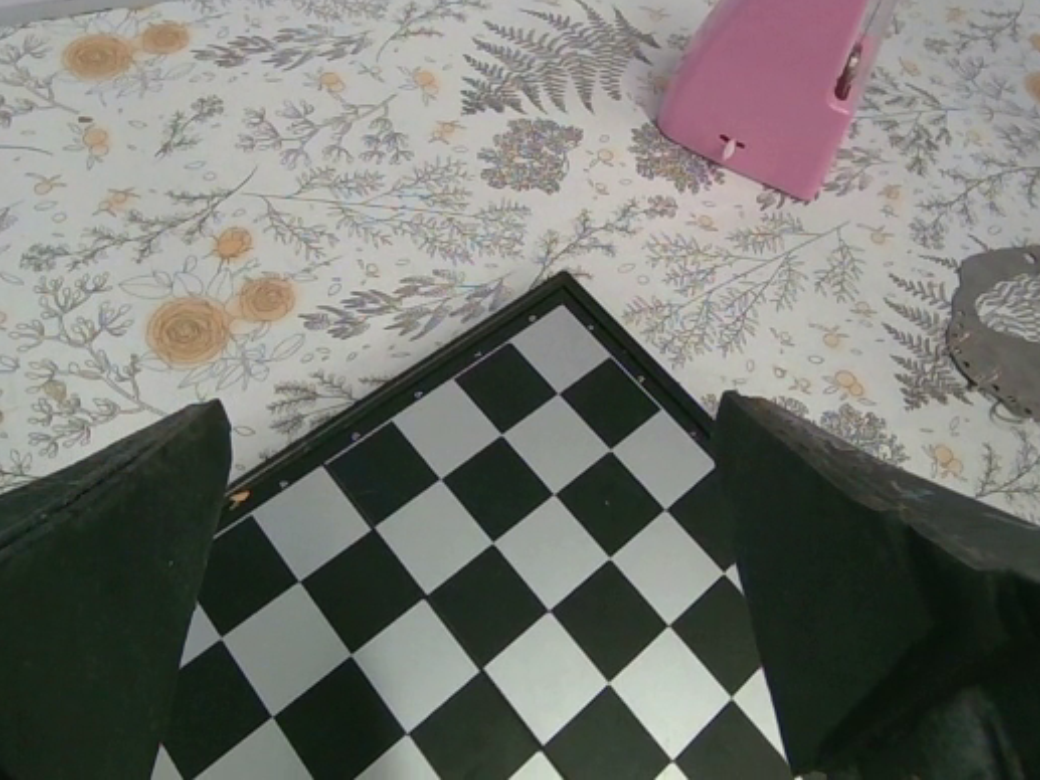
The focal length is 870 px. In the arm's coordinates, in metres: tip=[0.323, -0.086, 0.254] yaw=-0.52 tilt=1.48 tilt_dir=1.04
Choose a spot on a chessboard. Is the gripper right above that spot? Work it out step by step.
Chessboard: pixel (469, 618)
Where the gripper would land: (403, 683)
Error right in the picture ≈ 0.025 m
Error up in the picture ≈ 0.025 m
Picture right, in the arm's axes = (cos(yaw), sin(yaw)) = (cos(-0.52), sin(-0.52)) = (0.868, -0.497)
Picture up, in the arm's axes = (-sin(yaw), cos(yaw)) = (0.497, 0.868)
Move = error right × picture right + error up × picture up = 0.025 × (0.868, -0.497) + 0.025 × (0.497, 0.868) = (0.034, 0.009) m
Target = tip + move = (0.323, -0.086) + (0.034, 0.009) = (0.357, -0.077) m
Length of the move = √(0.034² + 0.009²) = 0.035 m
Lined up (within 0.02 m)? 0.035 ≥ 0.02, so no
